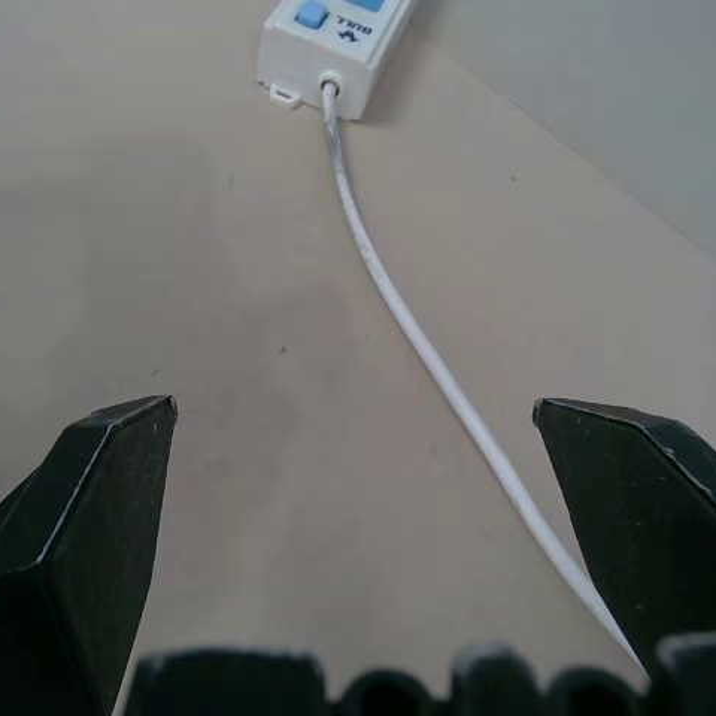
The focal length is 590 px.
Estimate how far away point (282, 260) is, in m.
0.249
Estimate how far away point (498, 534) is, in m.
0.209
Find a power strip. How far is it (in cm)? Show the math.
Position in the image: (315, 41)
Opposite edges: (263, 37), (384, 60)
Span in the image = sqrt((384 - 263)**2 + (60 - 37)**2) = 123 px
True span ~ 6.0 cm
Depth = focal length * true span / span in the image = 590 * 6.0 / 123 = 28.8 cm
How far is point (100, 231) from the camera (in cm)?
23.5
